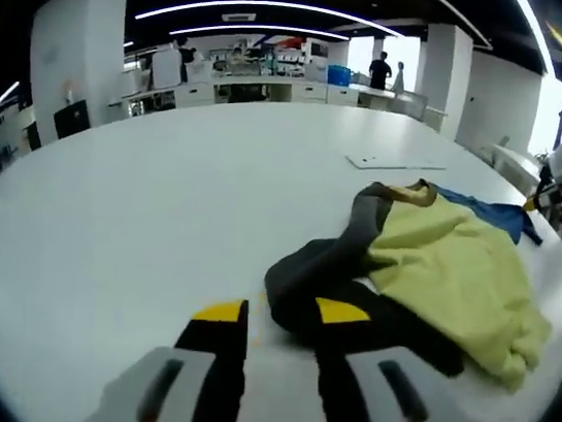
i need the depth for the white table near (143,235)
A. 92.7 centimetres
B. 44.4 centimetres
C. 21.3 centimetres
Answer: C
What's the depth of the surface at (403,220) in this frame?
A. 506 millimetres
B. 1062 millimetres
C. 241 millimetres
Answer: C
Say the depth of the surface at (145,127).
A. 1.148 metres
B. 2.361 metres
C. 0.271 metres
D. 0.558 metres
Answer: D
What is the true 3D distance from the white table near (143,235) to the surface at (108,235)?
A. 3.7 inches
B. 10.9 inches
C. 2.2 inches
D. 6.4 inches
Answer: C
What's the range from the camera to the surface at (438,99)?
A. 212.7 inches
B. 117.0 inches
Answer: B
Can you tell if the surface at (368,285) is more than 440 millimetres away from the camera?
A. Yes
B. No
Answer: B
